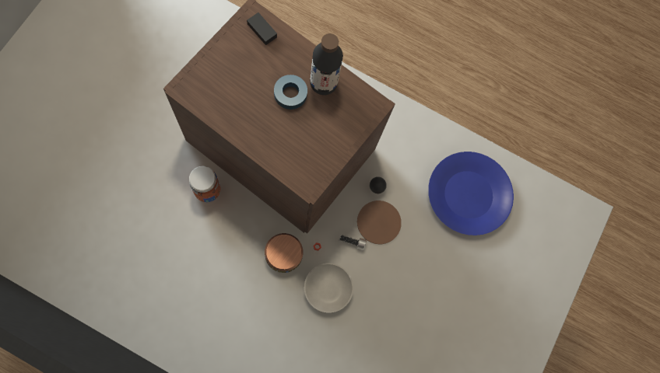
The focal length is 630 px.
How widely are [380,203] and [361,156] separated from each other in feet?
0.552

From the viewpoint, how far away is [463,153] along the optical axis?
149.4cm

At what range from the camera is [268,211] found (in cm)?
144.4

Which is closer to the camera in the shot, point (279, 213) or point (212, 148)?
point (212, 148)

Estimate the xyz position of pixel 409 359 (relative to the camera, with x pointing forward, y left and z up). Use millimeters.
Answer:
(1379, -175, -380)

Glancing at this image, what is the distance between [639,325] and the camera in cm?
223.6

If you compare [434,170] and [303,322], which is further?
[434,170]

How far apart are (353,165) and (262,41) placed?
12.32 inches

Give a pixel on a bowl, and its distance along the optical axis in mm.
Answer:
(328, 287), 1404 mm

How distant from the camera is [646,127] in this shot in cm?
244.6

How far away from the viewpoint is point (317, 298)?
1394mm

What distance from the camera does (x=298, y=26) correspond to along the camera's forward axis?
245.0 cm

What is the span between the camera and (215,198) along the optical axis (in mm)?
1435

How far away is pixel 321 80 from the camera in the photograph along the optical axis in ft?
3.827

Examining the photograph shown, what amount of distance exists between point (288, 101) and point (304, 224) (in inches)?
11.50

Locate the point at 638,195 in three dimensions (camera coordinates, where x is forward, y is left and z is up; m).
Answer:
(2.368, -1.161, -0.034)

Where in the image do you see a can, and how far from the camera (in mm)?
(283,252), 1386 mm

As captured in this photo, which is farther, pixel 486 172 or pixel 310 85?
pixel 486 172

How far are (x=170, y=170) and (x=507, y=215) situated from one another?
2.578ft

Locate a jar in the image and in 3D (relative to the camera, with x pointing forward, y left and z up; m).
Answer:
[205,183], at (1.351, 0.268, 0.006)
